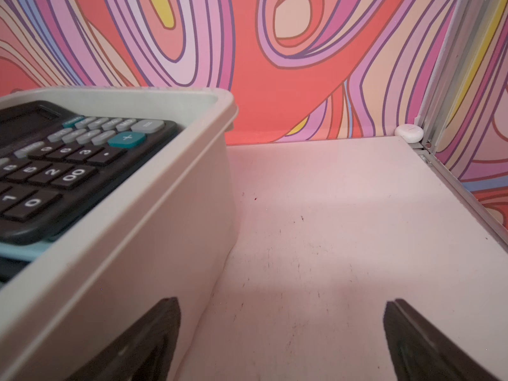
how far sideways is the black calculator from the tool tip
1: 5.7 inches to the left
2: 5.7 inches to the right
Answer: 1
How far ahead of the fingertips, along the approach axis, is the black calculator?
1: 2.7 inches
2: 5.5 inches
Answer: 1
